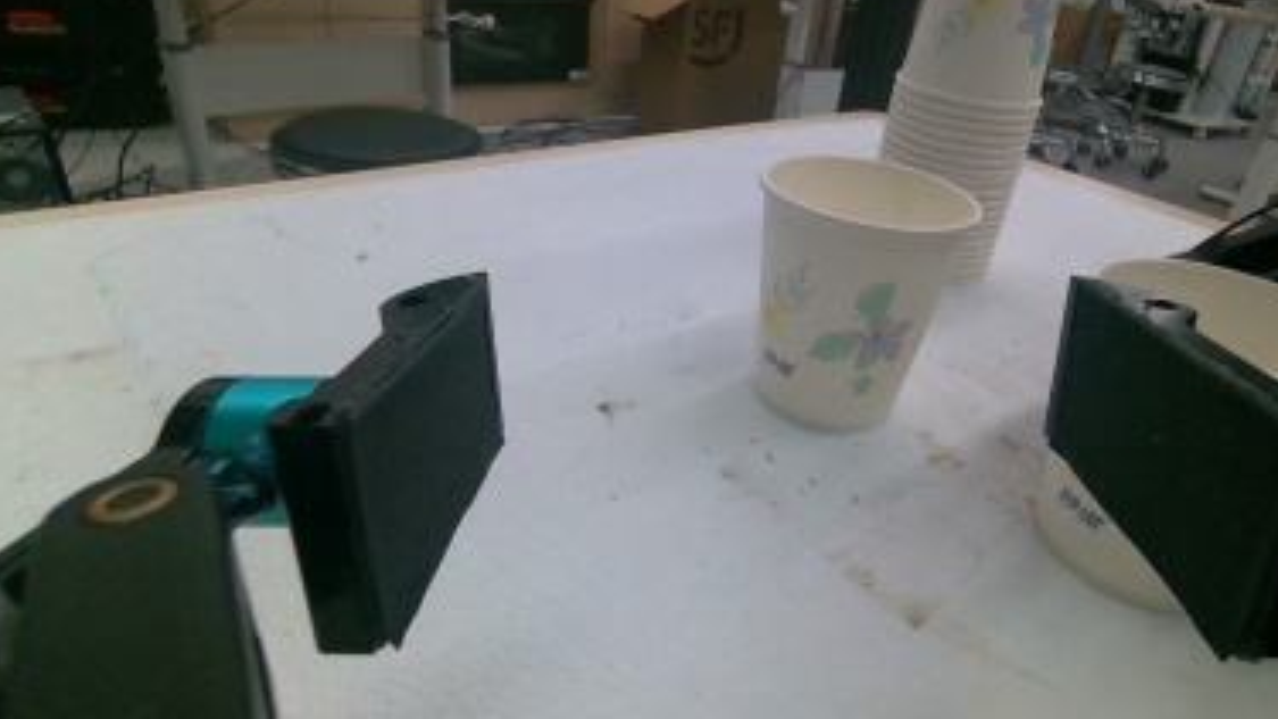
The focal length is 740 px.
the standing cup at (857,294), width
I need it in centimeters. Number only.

5.7

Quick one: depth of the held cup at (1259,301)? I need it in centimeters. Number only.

21.2

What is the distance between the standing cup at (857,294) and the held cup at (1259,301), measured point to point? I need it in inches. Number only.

4.5

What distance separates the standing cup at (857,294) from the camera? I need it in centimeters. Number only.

22.9

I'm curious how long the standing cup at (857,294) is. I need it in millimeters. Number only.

99

